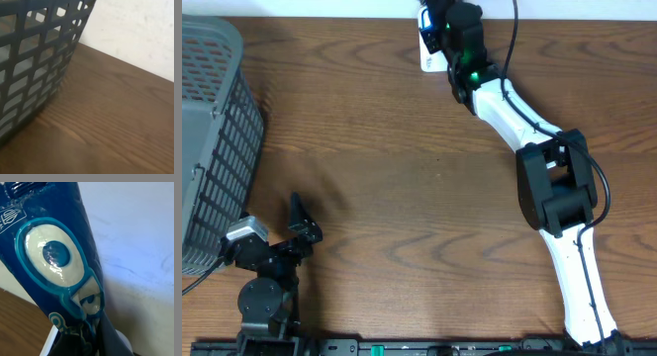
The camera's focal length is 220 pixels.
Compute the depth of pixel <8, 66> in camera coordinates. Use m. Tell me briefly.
About 0.167 meters.
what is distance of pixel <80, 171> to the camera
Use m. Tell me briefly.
Roughly 0.288 meters.
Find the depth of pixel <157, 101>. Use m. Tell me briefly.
About 0.493 meters from the camera.
